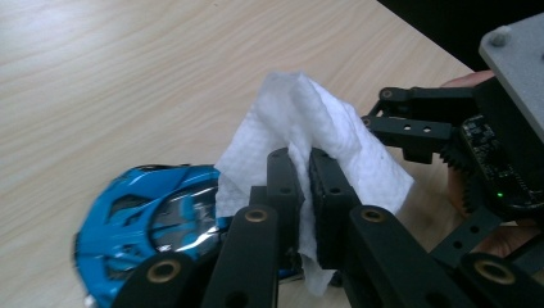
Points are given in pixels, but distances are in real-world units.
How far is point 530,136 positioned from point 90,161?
20.7 cm

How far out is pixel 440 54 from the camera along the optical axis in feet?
1.08

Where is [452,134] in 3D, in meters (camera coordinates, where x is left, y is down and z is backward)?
(-0.095, -0.011, -0.146)

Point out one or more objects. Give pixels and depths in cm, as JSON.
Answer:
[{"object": "wipe", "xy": [314, 121], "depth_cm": 9.1}]

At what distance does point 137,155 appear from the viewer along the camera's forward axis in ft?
0.54

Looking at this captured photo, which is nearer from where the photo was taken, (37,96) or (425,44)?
(37,96)

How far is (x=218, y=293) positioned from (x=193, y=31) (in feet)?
0.75

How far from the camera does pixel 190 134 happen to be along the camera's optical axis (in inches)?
7.17

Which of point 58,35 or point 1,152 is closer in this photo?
point 1,152

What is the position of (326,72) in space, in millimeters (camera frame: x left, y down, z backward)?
(-49, -74, -251)

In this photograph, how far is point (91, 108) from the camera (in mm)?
172

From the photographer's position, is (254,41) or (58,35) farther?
(254,41)

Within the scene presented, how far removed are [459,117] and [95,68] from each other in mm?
229

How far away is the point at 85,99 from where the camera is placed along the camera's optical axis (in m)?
0.17

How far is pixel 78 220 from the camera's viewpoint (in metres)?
0.14

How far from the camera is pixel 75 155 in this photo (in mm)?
155

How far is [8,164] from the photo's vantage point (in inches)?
5.64

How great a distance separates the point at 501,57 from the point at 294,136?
0.08m
